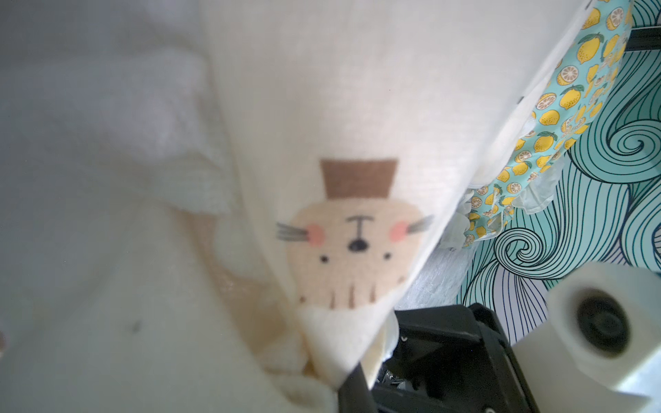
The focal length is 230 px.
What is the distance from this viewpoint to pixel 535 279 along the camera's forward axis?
0.554 metres

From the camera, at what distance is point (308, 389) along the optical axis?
6.4 cm

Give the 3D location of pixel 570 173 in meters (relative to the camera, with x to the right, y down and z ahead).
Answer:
(0.560, -0.074, 0.530)

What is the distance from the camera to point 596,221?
0.498 m

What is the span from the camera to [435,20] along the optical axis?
0.047m

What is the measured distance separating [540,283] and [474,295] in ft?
0.479

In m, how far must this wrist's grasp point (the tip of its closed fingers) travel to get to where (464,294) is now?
0.696

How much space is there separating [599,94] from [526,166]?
12.6 centimetres

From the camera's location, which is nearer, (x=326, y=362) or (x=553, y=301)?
(x=326, y=362)

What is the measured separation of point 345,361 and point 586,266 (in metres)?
0.105

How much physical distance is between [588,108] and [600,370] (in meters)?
0.403

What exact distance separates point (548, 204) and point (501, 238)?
135 millimetres

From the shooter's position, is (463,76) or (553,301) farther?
(553,301)

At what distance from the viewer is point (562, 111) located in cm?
29.0

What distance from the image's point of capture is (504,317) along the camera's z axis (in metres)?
0.586

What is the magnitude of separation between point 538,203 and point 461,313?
508 millimetres

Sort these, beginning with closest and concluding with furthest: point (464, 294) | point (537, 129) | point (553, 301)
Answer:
point (553, 301), point (537, 129), point (464, 294)

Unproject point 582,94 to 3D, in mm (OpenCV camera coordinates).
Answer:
(313, -130, 283)

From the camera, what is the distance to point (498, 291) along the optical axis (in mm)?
599

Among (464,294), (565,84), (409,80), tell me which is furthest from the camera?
(464,294)

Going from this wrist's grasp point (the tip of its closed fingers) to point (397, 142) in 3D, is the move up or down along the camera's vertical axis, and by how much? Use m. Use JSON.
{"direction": "up", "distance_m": 0.064}

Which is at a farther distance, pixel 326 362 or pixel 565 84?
pixel 565 84

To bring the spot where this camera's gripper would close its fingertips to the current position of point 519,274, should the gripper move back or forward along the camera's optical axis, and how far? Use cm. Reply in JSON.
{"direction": "forward", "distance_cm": 47.9}

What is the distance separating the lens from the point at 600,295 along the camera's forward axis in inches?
3.54

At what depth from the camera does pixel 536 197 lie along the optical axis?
1.631 ft

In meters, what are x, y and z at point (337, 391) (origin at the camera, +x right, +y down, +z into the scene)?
(0.003, 0.050, 0.067)

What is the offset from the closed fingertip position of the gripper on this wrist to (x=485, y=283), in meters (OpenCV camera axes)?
(0.424, 0.141, 0.524)
